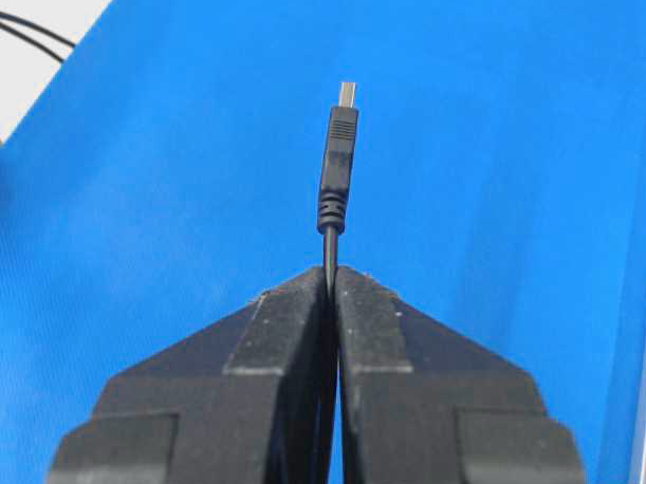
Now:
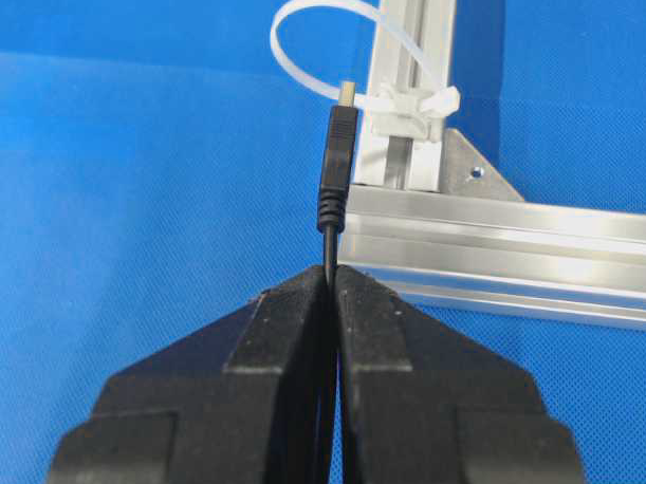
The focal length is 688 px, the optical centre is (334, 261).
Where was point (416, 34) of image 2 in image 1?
out of view
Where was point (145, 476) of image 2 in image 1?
on the gripper
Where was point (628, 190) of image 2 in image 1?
out of view
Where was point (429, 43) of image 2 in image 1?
out of view
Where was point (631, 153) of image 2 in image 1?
out of view
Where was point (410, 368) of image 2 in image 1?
on the gripper
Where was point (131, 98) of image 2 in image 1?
out of view
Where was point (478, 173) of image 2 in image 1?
out of view
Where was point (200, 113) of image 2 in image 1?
out of view
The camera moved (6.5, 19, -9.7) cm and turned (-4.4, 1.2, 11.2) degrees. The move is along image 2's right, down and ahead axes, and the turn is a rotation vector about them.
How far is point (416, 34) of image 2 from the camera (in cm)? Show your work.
Match in image 1: out of view, so can't triangulate
Depth by eye ≈ 26.5 cm
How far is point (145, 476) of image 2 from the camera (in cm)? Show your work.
Match in image 1: it moves with the camera, so can't triangulate
Depth by eye ≈ 6.4 cm
